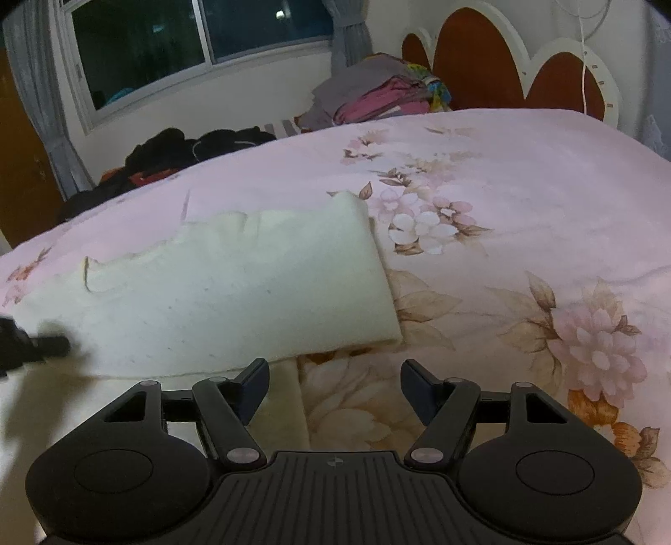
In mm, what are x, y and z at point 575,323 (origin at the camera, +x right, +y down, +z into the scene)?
(171, 23, 170)

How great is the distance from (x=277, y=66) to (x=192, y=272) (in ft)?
6.003

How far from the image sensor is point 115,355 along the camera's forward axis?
7.88 inches

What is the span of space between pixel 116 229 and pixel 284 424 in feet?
1.232

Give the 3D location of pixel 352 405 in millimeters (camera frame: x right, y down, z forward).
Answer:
(11, 63, 164)

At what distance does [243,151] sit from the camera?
1.511ft

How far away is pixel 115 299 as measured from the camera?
24.9 centimetres

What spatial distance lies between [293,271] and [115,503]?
210 millimetres

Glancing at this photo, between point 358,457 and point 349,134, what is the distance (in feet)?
1.575

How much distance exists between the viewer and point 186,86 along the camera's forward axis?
56.76 inches

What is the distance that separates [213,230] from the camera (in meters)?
0.298

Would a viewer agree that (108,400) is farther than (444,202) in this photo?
No

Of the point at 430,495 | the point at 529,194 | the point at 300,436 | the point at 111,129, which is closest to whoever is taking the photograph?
the point at 430,495

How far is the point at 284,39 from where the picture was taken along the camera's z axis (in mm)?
1421

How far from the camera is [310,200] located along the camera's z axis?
12.91 inches

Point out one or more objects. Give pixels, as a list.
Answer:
- window (188, 42)

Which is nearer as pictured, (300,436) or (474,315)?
(300,436)

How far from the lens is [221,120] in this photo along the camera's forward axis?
5.343ft
